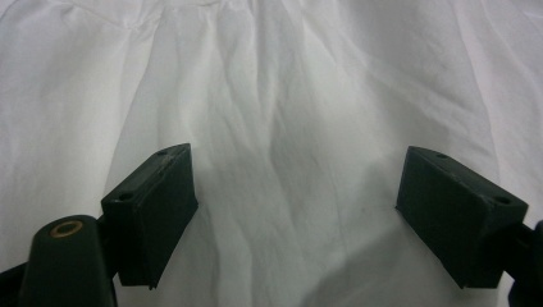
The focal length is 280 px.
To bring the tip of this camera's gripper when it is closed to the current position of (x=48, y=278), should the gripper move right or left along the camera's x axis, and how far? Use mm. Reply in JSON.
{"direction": "left", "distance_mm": 52}

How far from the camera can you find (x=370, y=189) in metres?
0.135

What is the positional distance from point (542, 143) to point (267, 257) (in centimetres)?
15.2

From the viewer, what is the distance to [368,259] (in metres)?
0.123

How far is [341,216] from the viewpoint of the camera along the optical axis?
0.131 m

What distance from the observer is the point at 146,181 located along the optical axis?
7.5 centimetres

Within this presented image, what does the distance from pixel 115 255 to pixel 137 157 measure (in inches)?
3.57

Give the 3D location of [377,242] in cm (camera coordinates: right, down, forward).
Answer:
(4.7, 4.0, 12.2)

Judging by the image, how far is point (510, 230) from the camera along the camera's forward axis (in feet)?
0.241

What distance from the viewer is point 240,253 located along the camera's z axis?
0.411 feet

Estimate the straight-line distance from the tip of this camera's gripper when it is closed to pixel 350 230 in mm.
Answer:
43

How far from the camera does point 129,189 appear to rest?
70 millimetres

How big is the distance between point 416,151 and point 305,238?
60 millimetres

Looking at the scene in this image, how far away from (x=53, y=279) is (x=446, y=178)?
4.08 inches

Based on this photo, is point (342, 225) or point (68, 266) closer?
point (68, 266)

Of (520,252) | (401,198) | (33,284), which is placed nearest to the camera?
(33,284)

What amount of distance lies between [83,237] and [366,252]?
0.109 m

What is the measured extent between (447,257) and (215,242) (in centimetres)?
8.4

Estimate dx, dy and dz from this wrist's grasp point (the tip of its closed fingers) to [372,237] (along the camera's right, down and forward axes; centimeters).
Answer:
(3.5, 3.1, 1.2)

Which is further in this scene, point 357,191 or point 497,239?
point 357,191

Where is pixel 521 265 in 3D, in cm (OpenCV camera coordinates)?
(6.5, 2.9, 7.1)

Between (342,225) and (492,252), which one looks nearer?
(492,252)

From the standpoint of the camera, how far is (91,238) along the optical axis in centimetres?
6.0

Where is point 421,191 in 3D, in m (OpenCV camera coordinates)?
(0.057, 0.014, 0.104)

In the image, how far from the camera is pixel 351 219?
131 millimetres

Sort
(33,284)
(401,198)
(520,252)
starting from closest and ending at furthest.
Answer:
1. (33,284)
2. (520,252)
3. (401,198)
